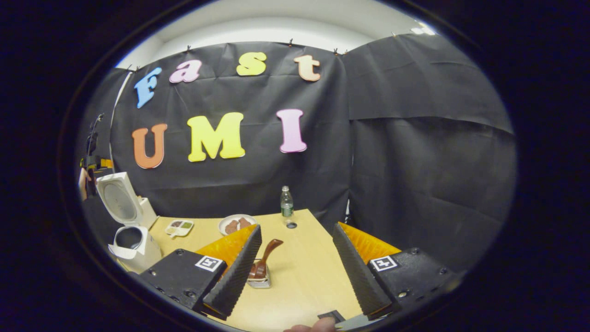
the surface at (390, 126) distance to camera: 73 centimetres
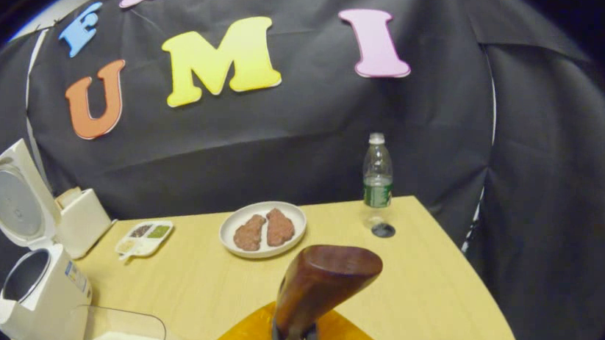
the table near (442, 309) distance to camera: 25 centimetres
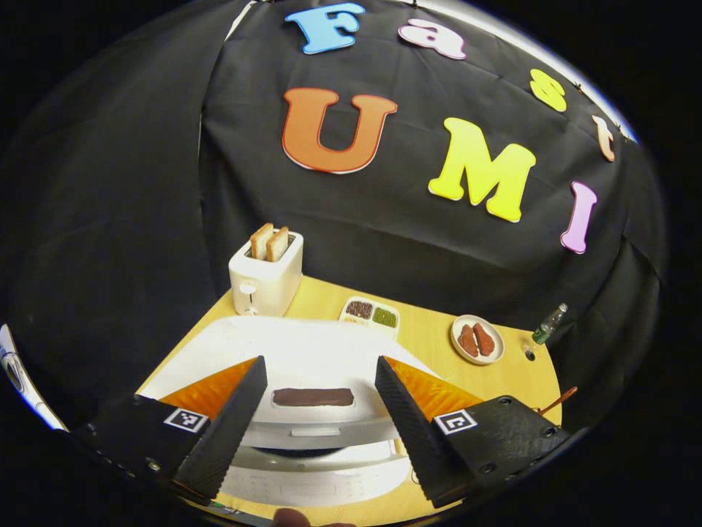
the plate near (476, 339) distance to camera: 54 centimetres
